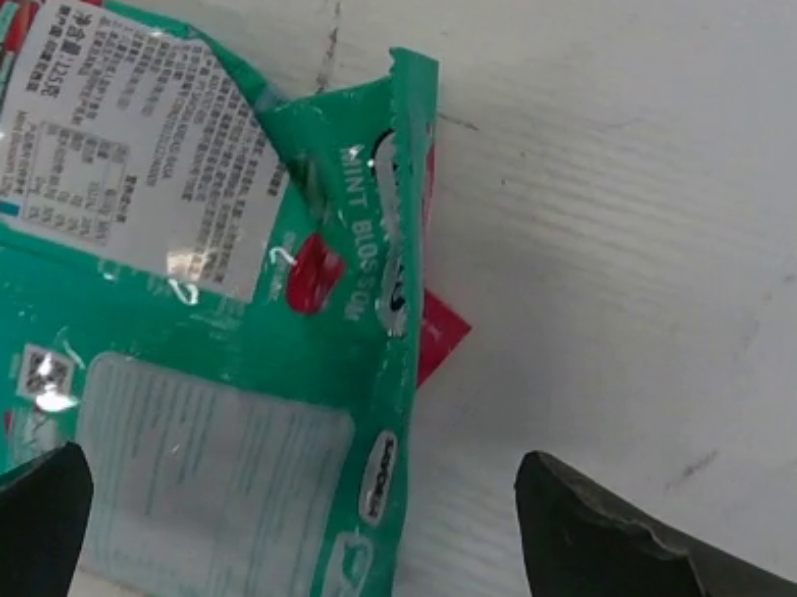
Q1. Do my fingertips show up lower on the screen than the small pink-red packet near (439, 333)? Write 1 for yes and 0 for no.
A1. 1

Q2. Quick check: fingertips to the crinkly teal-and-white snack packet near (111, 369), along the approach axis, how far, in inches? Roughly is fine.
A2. 1

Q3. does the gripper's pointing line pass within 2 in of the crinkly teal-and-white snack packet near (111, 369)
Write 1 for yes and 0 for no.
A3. 1

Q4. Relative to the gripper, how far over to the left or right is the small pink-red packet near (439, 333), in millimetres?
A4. right 30

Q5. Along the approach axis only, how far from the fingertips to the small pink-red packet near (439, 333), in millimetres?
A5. 44

